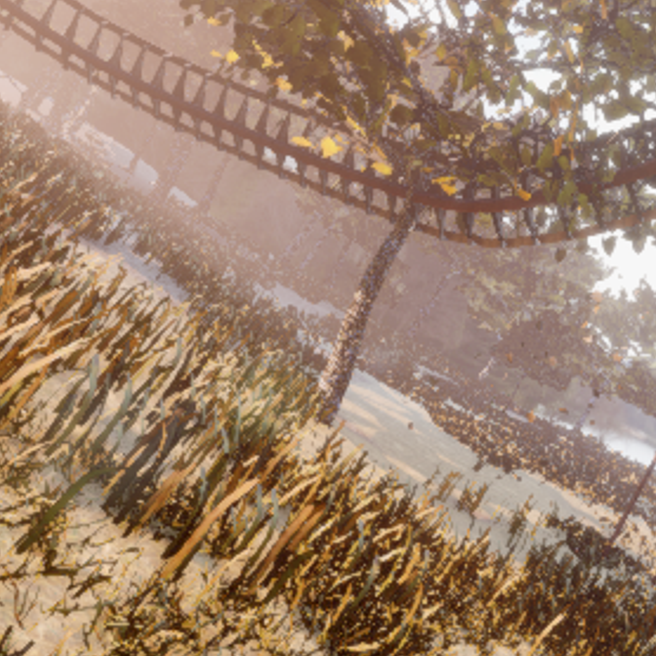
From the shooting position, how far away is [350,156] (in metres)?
22.8

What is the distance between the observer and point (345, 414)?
2739cm

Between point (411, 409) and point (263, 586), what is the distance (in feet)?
97.7

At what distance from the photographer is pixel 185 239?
50.2 meters

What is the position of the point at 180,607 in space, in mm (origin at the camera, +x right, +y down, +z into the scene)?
(-1149, 2312, 6451)

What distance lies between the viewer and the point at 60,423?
7739mm

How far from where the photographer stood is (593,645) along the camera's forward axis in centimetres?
1383

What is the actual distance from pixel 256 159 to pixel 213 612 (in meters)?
20.8

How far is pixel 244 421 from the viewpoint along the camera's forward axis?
14.0 m

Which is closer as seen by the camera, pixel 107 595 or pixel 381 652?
pixel 107 595

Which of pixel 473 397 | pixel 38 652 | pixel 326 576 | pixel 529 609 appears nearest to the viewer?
pixel 38 652

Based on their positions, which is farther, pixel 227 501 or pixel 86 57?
pixel 86 57

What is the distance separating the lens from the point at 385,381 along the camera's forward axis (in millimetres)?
41483

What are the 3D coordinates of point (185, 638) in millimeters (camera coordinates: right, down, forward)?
(-979, 2259, 5675)

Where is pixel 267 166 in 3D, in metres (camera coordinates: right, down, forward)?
(-1.76, -5.32, 25.80)

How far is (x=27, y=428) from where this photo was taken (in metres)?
8.17

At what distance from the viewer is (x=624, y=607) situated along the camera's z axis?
18831mm

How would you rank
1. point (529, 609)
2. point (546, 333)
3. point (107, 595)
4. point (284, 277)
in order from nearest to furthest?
point (107, 595) → point (529, 609) → point (546, 333) → point (284, 277)

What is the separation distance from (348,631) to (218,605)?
1.68 meters

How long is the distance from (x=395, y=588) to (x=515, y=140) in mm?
11057

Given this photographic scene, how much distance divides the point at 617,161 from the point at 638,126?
117 centimetres

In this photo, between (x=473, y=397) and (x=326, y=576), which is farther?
(x=473, y=397)

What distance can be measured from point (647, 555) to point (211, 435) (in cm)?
2729
